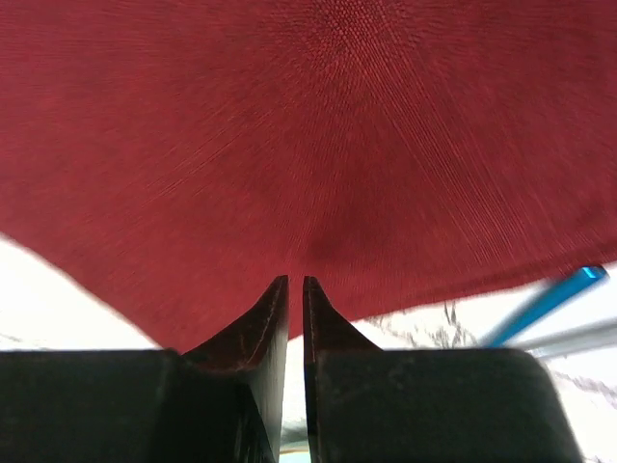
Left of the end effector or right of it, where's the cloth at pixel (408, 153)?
right
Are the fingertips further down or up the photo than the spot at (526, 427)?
up
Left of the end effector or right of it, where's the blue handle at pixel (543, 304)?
right
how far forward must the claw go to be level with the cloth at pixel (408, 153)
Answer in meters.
roughly 0.014 meters
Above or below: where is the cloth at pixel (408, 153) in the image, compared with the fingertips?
above
